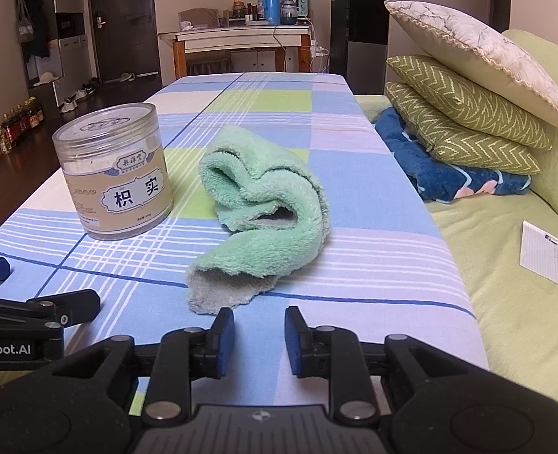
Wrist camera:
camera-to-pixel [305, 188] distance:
200 mm
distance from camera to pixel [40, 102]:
2787 mm
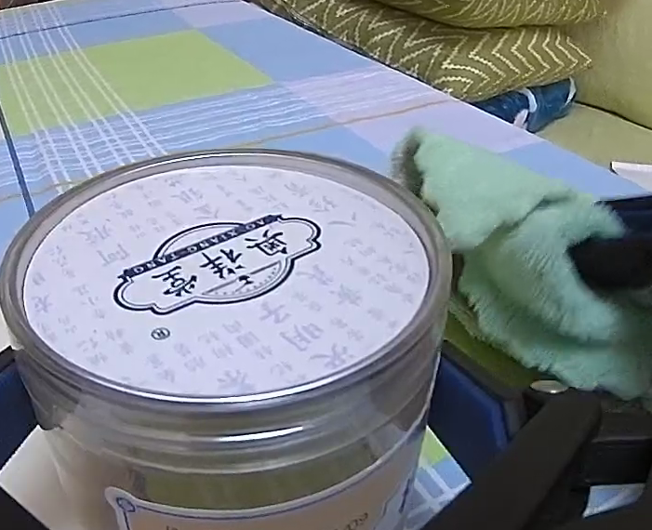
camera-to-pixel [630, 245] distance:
176 mm
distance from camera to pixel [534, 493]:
77 mm
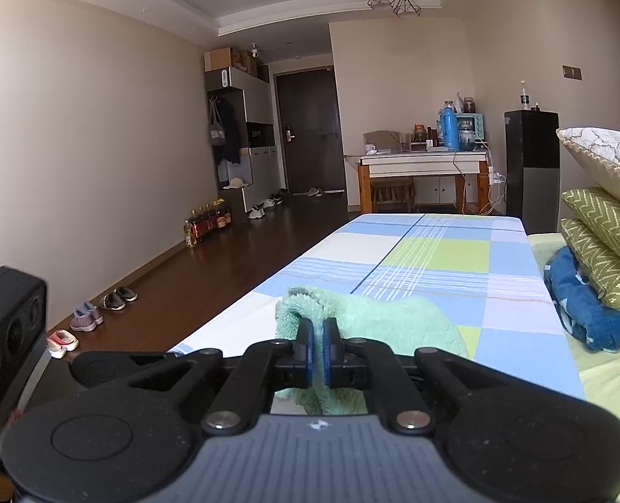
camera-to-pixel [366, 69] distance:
3177 mm
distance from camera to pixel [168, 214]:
2829 mm
